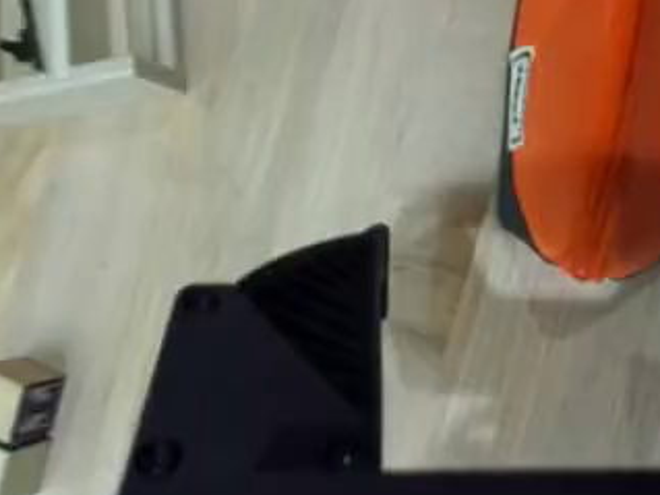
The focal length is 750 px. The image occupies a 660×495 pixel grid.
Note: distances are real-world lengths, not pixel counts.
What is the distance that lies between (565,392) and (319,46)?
0.189 meters

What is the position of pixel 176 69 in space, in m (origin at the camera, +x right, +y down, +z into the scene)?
(-0.074, -0.087, 0.371)

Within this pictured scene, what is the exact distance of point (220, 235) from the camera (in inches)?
14.46

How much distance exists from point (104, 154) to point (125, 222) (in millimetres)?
38

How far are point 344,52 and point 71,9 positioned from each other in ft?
0.422

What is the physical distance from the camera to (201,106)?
1.224 ft

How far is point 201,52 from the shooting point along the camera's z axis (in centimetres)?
37.4

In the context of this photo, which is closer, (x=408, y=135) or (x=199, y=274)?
(x=408, y=135)

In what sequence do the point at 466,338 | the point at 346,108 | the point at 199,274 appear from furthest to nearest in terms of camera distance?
1. the point at 199,274
2. the point at 346,108
3. the point at 466,338

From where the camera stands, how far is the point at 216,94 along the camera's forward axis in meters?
0.370

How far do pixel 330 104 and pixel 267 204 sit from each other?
0.181 feet

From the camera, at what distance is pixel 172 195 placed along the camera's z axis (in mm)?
378

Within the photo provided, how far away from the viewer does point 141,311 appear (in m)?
0.382

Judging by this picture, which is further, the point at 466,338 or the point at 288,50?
the point at 288,50

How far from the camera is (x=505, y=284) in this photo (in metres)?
0.317

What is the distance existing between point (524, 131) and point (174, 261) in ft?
0.620

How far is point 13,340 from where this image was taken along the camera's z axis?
0.411 m

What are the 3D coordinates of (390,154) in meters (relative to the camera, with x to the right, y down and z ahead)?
(0.027, -0.042, 0.337)

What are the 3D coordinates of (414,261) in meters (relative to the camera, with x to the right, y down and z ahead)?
(0.038, 0.006, 0.331)

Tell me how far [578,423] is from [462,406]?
0.158 ft

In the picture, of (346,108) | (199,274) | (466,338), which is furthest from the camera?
(199,274)

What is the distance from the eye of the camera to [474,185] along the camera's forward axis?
0.322m

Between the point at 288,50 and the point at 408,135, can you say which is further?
the point at 288,50
